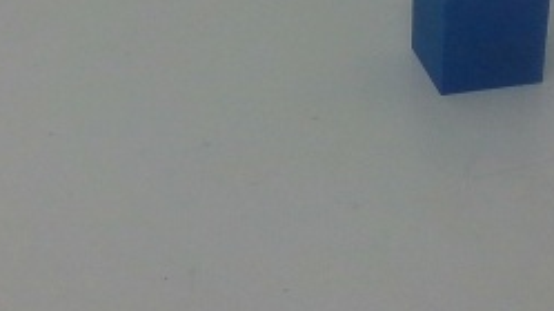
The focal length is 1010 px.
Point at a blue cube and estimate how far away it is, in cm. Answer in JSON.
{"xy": [479, 18], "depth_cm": 46.5}
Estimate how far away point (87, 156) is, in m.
0.451
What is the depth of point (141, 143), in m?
0.459
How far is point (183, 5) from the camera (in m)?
0.584
